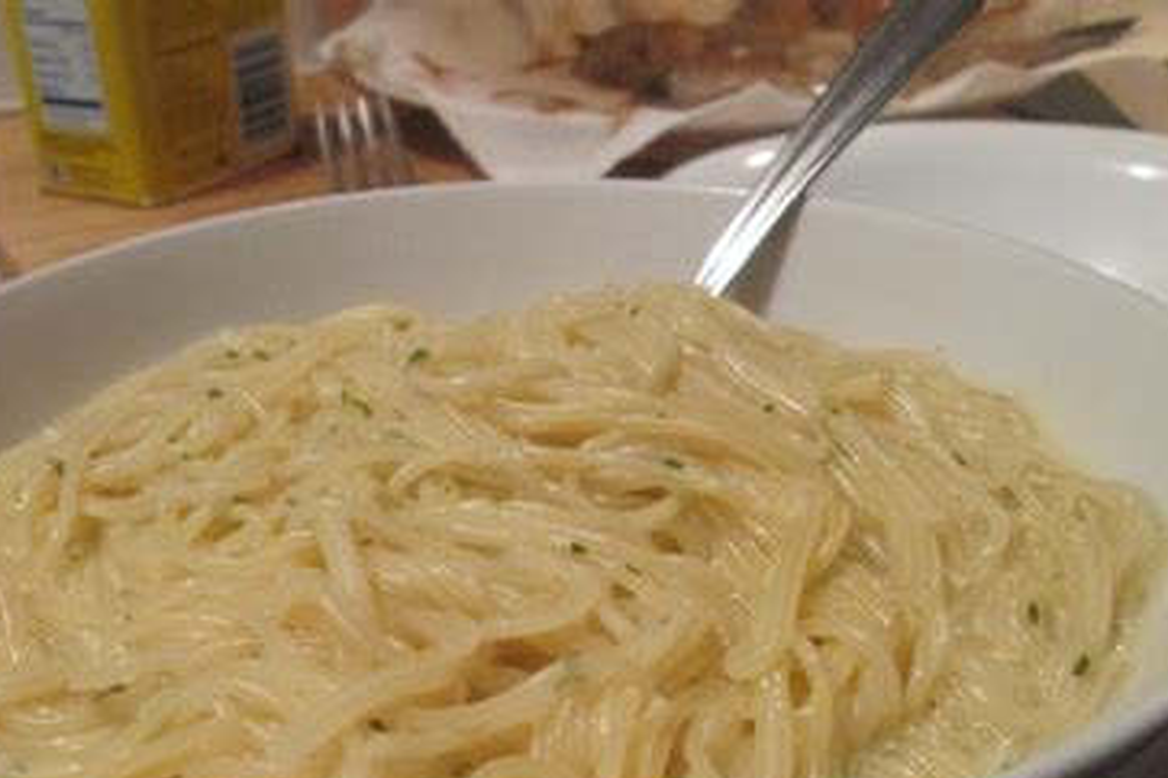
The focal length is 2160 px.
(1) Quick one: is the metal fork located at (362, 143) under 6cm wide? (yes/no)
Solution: Yes
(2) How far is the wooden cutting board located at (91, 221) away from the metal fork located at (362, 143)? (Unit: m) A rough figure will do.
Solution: About 0.08m
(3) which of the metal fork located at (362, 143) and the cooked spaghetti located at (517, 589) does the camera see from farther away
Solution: The metal fork
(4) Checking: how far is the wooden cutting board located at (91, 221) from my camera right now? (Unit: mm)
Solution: About 621mm
